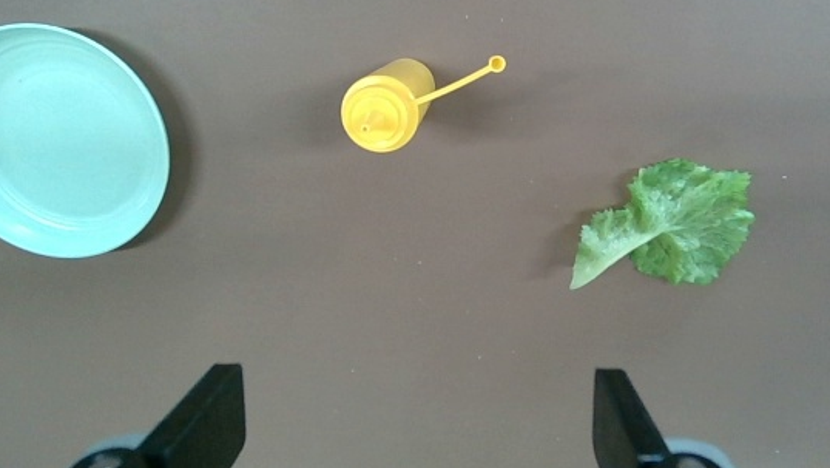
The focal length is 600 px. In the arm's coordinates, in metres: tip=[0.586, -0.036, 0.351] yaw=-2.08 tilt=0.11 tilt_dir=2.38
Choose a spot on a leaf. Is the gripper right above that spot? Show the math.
Leaf: pixel (684, 223)
Where the gripper would land: (457, 142)
Offset right in the image ≈ 0.190 m
Offset up in the image ≈ -0.068 m
Image right, in the arm's axes = (cos(yaw), sin(yaw)) = (cos(-2.08), sin(-2.08)) = (-0.487, -0.873)
Image up, in the arm's axes = (-sin(yaw), cos(yaw)) = (0.873, -0.487)
Move = offset right × image right + offset up × image up = 0.190 × (-0.487, -0.873) + (-0.068) × (0.873, -0.487) = (-0.152, -0.133) m
Goal = tip + move = (0.586, -0.036) + (-0.152, -0.133) = (0.434, -0.169) m
Distance to move = √((-0.152)² + (-0.133)²) = 0.202 m
Lined up (within 0.02 m)? 0.202 ≥ 0.02, so no
